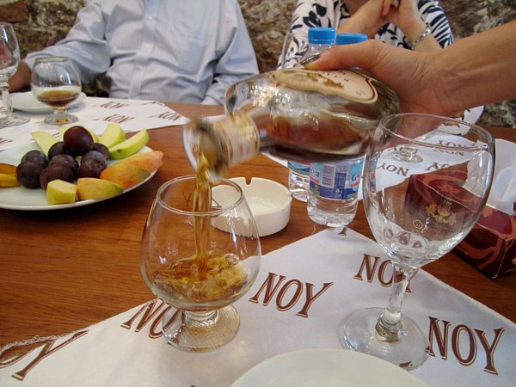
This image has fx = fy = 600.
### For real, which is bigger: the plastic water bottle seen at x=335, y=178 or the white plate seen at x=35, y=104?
Of the two objects, the plastic water bottle seen at x=335, y=178 and the white plate seen at x=35, y=104, the larger is the plastic water bottle.

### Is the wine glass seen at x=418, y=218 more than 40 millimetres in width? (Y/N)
Y.

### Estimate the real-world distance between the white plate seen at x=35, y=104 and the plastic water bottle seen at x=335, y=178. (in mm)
Taking depth into account, the white plate seen at x=35, y=104 and the plastic water bottle seen at x=335, y=178 are 579 millimetres apart.

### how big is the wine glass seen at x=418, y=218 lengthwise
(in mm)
Judging from the image, the wine glass seen at x=418, y=218 is about 202 millimetres long.

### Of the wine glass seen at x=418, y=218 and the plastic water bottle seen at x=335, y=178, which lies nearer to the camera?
Comparing the wine glass seen at x=418, y=218 with the plastic water bottle seen at x=335, y=178, the nearer to the camera is the wine glass.

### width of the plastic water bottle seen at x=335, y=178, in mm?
Width-wise, the plastic water bottle seen at x=335, y=178 comes in at 54 millimetres.

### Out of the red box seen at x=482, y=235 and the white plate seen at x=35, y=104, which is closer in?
Out of the red box seen at x=482, y=235 and the white plate seen at x=35, y=104, closest to the camera is the red box.

